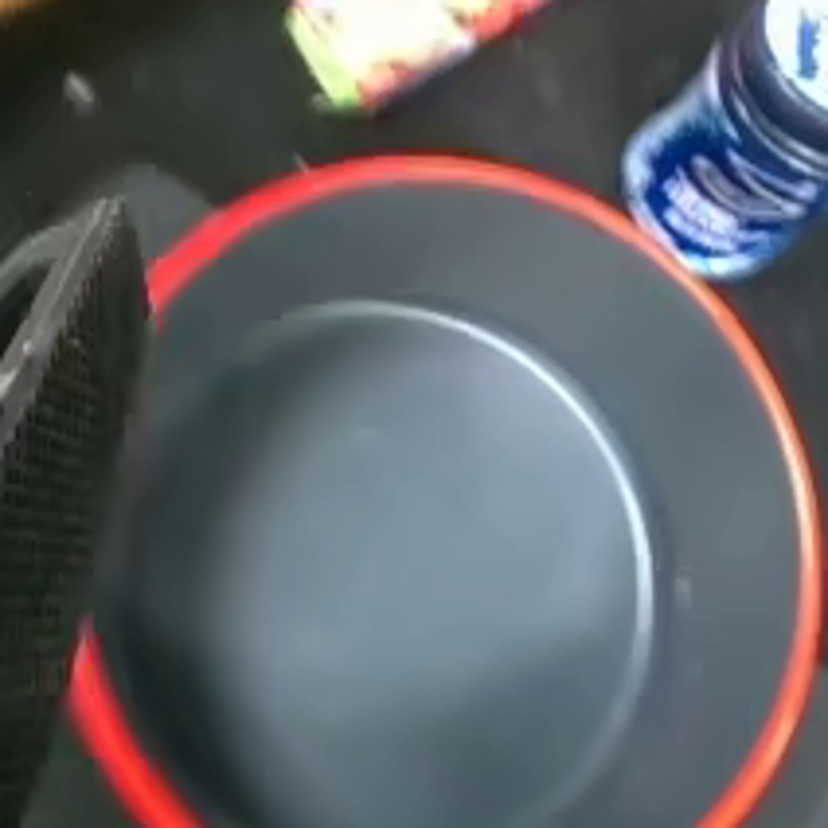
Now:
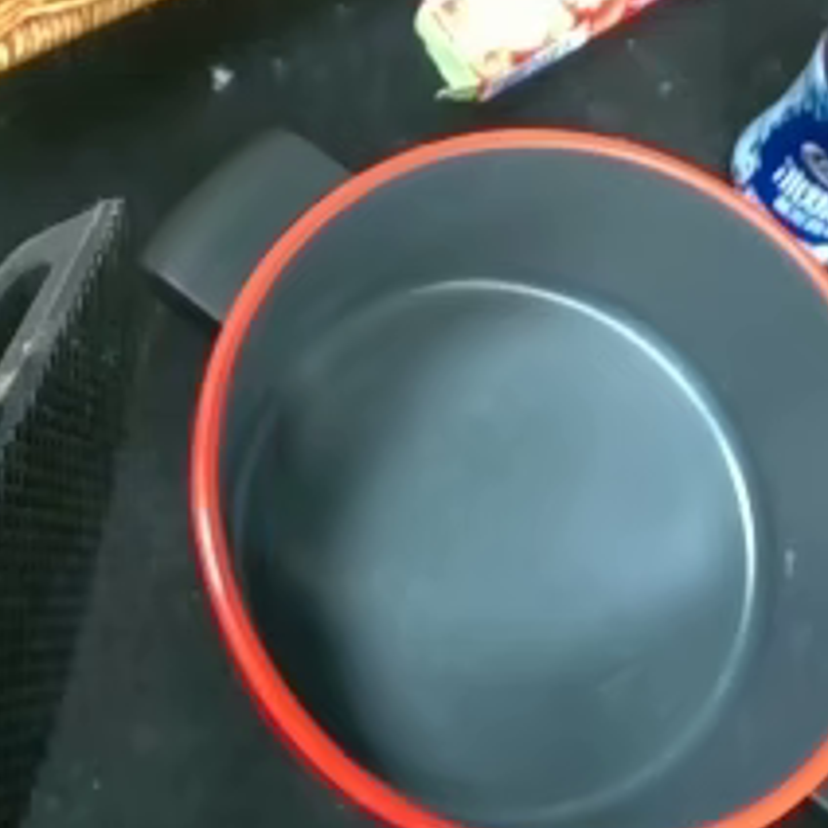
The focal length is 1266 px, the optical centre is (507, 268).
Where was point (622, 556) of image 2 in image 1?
[512, 590]
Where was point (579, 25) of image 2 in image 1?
[466, 32]
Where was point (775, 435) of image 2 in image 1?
[668, 461]
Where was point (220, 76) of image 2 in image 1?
[74, 86]
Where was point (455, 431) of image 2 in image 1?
[334, 465]
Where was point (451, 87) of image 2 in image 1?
[332, 101]
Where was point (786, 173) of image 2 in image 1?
[677, 185]
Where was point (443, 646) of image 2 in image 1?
[325, 695]
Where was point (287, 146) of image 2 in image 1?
[148, 174]
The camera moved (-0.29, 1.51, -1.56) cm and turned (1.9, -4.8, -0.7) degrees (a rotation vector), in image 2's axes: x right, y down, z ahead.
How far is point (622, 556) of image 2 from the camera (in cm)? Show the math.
Match in image 1: (512, 590)
Lens distortion: small
Without the rotation = (512, 590) rotated by (-1.9, 4.8, 0.7) degrees = (615, 637)
Disparity in y = 637 − 556 = 81 px
Pixels from centre = 637 − 268 = 369 px
Depth = (focal length × move down − pixels from centre × move ahead) ÷ disparity = (1266 × 1.51 − 369 × (-1.56)) ÷ 81 = (1911.66 − (-575.64)) ÷ 81 = 2487.3 ÷ 81 = 30.7 cm
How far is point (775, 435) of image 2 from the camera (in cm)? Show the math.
Match in image 1: (668, 461)
Lens distortion: small
Without the rotation = (668, 461) rotated by (-1.9, 4.8, 0.7) degrees = (776, 510)
Disparity in y = 510 − 435 = 75 px
Pixels from centre = 510 − 268 = 242 px
Depth = (focal length × move down − pixels from centre × move ahead) ÷ disparity = (1266 × 1.51 − 242 × (-1.56)) ÷ 75 = (1911.66 − (-377.52)) ÷ 75 = 2289.18 ÷ 75 = 30.5 cm
